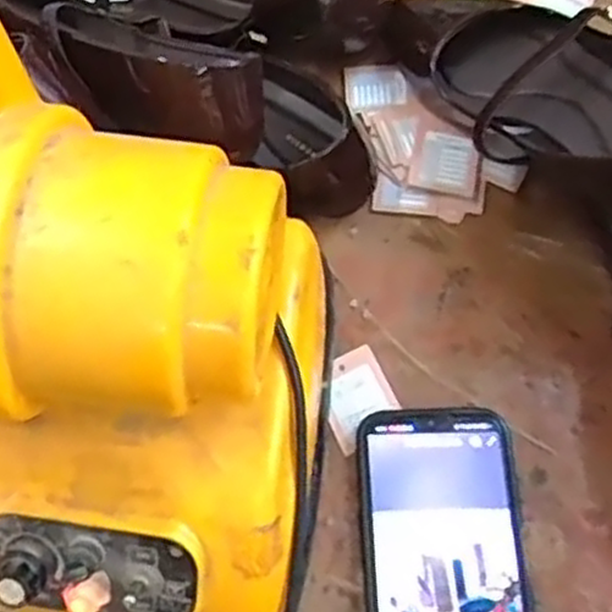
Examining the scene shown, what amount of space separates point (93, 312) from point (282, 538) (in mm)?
157

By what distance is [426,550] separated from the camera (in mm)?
429

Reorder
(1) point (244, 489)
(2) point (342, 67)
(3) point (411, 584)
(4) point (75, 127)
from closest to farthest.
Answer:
(4) point (75, 127)
(1) point (244, 489)
(3) point (411, 584)
(2) point (342, 67)

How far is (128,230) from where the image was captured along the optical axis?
283 millimetres

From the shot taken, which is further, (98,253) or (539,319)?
(539,319)

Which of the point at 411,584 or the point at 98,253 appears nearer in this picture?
the point at 98,253

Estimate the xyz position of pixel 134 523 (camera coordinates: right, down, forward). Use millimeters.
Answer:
(-76, 95, 376)

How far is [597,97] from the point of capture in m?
0.44

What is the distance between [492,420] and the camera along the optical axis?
44.9 cm

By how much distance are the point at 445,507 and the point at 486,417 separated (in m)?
0.05

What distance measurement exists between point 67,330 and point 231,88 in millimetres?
187

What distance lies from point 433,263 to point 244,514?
195 mm

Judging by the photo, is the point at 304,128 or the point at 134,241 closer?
the point at 134,241

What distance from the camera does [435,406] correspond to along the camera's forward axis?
465 millimetres

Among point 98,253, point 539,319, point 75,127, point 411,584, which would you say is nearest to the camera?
point 98,253

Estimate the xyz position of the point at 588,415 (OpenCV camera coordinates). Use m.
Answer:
(0.149, 0.056, 0.457)

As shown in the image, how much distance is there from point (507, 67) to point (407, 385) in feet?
0.65

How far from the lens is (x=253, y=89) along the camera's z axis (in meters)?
0.43

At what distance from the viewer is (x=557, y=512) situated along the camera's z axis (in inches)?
17.35

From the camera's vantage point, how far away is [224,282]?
0.940ft

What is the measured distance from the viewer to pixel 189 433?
37.5cm

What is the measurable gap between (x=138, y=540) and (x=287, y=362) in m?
0.10

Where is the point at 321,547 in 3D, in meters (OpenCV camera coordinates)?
(0.007, 0.121, 0.441)
